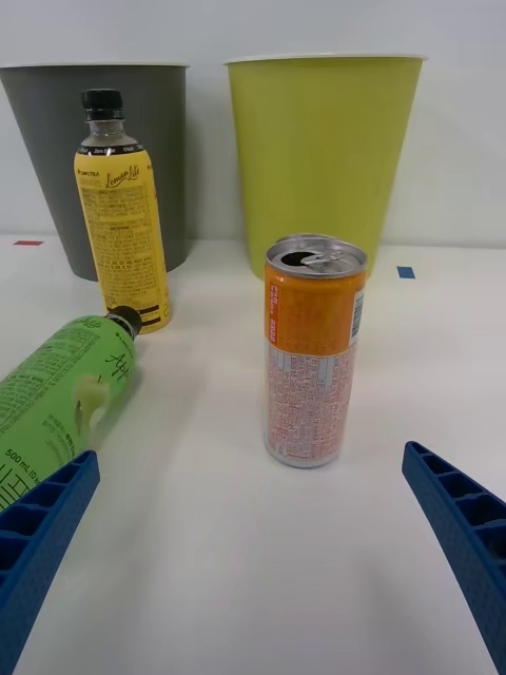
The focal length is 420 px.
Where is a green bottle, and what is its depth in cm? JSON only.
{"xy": [62, 406], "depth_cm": 23.7}
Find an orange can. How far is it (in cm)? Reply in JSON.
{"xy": [312, 353], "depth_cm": 21.2}
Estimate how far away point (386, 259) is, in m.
0.56
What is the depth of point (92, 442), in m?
0.29
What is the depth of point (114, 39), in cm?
50.8
